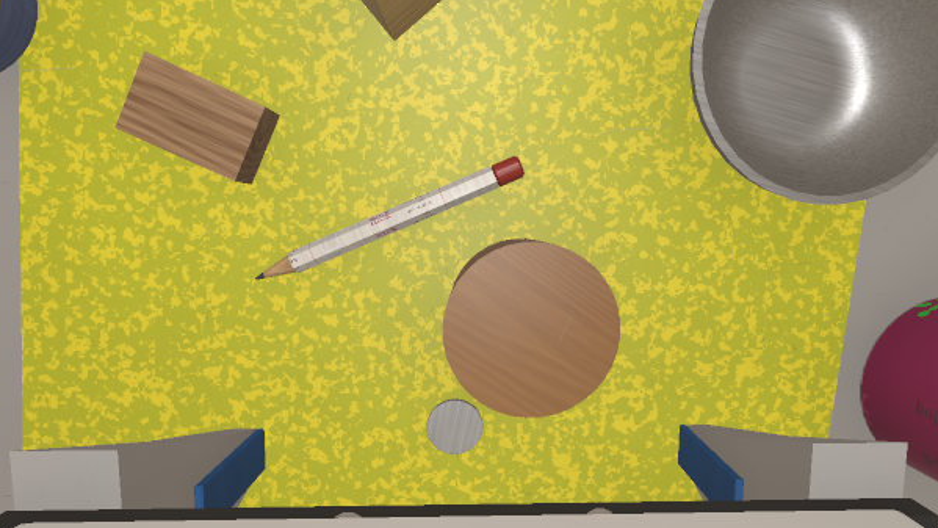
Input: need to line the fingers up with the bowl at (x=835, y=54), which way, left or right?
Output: Pretty sure it's right.
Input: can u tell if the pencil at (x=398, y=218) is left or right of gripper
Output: Looks like left.
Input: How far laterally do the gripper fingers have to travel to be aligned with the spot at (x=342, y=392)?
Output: 0.053 m to the left, more or less.
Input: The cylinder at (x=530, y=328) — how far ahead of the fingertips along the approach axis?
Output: 0.046 m ahead.
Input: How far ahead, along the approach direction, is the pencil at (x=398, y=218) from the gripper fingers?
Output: The pencil at (x=398, y=218): 0.081 m.
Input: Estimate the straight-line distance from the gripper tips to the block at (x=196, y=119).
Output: 0.150 m away.
